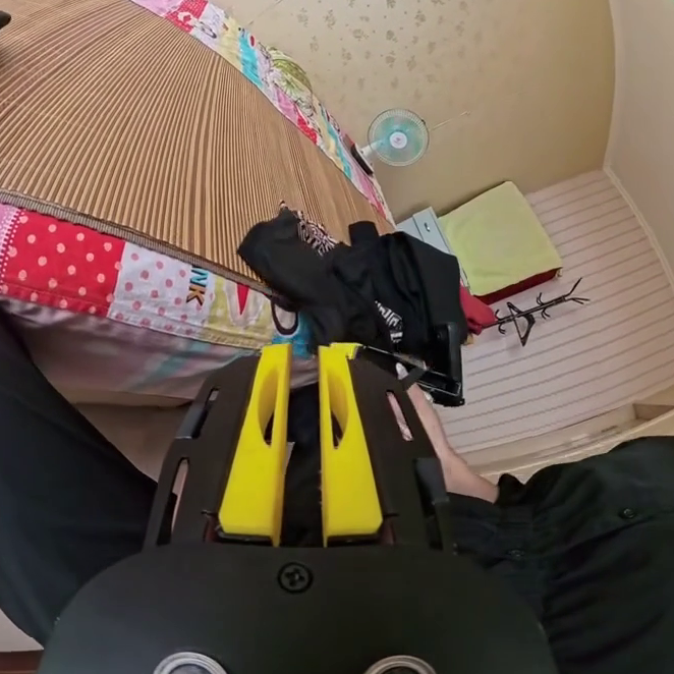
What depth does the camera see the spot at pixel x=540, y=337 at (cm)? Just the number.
288

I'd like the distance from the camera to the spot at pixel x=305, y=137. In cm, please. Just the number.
118

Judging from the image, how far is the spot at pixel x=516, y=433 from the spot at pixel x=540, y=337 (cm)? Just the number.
112

